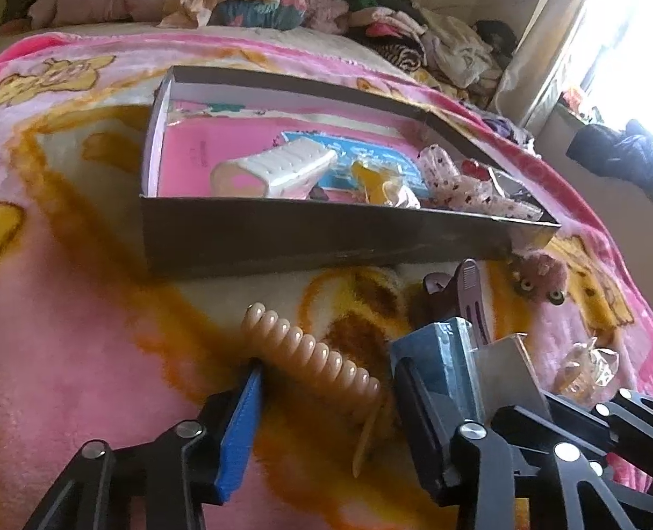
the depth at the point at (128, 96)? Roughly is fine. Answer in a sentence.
The distance between the camera and the point at (128, 96) comes out to 25 cm.

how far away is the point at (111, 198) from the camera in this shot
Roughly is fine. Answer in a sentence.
The point at (111, 198) appears at a camera distance of 15 cm.

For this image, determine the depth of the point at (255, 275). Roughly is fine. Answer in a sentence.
From where the picture was taken, the point at (255, 275) is about 14 cm away.

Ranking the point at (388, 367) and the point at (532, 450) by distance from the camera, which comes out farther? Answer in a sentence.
In this photo, of the point at (388, 367) and the point at (532, 450), the more distant one is the point at (388, 367).

